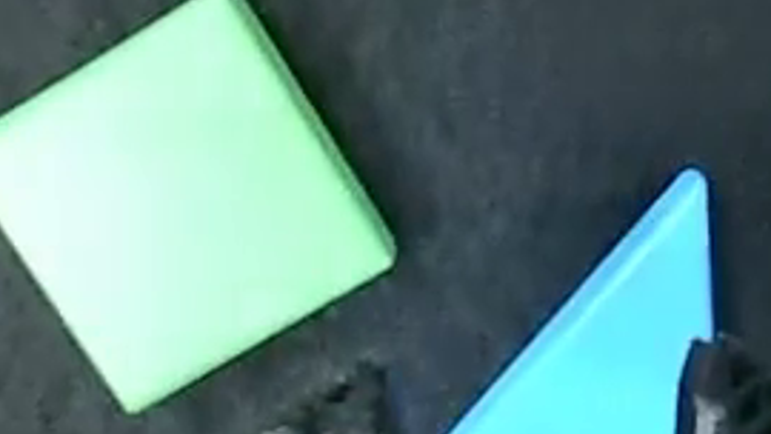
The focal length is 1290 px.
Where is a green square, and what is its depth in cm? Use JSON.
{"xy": [169, 189], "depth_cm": 13.9}
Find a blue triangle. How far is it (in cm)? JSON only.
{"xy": [583, 404], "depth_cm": 14.5}
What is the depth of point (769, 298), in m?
0.152
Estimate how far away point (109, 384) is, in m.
0.143
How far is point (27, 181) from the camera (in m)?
0.139
